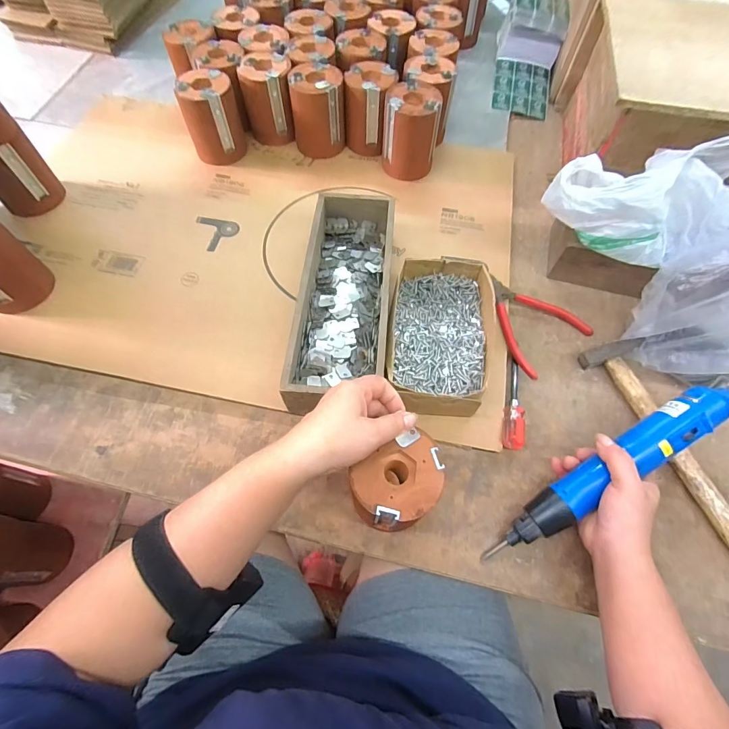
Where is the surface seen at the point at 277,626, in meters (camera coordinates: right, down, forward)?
(-0.093, 0.282, 0.419)

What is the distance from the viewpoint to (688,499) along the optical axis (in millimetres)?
403

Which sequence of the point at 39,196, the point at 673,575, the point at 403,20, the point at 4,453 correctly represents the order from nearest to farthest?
the point at 673,575 < the point at 4,453 < the point at 39,196 < the point at 403,20

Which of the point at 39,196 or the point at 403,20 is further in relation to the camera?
the point at 403,20

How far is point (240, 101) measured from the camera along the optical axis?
1.962 ft

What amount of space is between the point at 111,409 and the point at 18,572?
266 millimetres

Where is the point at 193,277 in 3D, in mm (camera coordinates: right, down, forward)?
(-225, -114, 513)

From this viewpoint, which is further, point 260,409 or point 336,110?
point 336,110

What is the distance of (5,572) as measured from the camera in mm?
479

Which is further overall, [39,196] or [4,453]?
[39,196]

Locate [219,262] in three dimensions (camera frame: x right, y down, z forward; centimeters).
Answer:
(-19.8, -13.9, 53.1)

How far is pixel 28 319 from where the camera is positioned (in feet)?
1.561

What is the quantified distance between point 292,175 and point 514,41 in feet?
1.631

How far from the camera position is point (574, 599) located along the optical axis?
0.365 metres

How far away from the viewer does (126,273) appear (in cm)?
51.5

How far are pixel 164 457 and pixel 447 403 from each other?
304mm

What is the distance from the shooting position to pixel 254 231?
0.556m

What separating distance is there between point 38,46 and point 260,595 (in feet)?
3.507

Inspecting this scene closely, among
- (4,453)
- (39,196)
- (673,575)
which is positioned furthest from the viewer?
(39,196)

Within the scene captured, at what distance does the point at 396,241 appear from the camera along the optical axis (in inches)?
21.65

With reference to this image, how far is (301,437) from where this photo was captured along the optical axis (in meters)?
0.280

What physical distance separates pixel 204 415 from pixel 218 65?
514mm

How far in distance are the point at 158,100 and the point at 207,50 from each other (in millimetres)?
175
